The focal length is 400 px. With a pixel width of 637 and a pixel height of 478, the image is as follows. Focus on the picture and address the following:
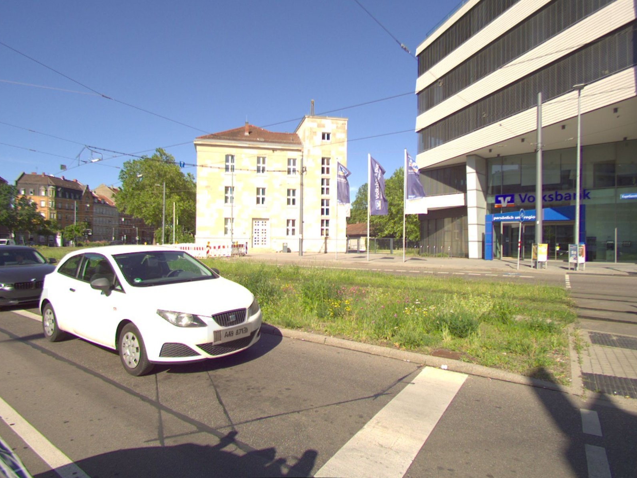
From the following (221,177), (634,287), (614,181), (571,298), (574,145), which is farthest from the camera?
(221,177)

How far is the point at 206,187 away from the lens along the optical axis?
145 feet

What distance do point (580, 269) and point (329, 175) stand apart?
30.3m

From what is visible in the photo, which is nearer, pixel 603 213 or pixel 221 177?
pixel 603 213

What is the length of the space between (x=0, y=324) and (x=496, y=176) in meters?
34.4

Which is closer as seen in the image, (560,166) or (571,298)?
(571,298)

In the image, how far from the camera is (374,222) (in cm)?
6982

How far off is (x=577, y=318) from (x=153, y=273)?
23.0 feet

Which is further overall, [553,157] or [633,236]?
[553,157]

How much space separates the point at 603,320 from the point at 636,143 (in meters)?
27.9

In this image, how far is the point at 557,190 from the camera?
30.5 meters

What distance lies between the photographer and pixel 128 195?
6280 centimetres

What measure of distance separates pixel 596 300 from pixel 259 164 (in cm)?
4156

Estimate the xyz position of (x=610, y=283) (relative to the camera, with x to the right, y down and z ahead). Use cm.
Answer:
(1042, 155, 1467)

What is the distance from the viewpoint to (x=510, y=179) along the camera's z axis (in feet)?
108

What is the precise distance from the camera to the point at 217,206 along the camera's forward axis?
146 ft

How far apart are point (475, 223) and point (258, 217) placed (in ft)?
77.1

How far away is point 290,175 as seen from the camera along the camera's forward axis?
46827 mm

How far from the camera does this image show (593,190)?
2937cm

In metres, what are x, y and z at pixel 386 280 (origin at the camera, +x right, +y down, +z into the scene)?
(2.26, 1.34, 13.34)

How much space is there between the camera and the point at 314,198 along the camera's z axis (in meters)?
45.7

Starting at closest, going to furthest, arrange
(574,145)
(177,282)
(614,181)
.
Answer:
(177,282) → (574,145) → (614,181)

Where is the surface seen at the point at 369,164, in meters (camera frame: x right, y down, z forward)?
(3.39, -4.83, 26.66)
